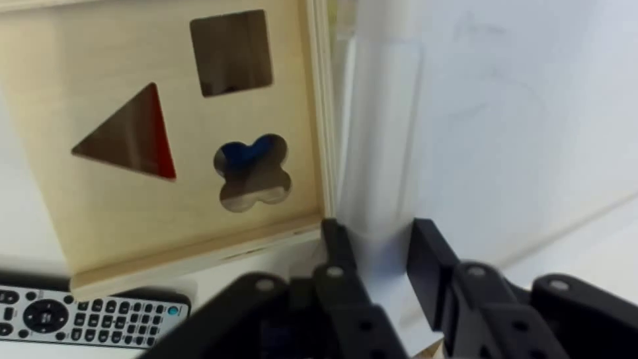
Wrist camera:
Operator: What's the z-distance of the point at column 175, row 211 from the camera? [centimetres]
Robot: 23.4 centimetres.
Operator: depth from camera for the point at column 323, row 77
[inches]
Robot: 9.1 inches.
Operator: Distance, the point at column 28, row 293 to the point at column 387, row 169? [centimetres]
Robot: 30.3 centimetres.
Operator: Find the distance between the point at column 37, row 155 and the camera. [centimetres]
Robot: 20.2 centimetres.
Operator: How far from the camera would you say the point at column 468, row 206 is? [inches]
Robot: 8.5 inches.
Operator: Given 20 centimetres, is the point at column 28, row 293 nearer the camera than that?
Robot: No.
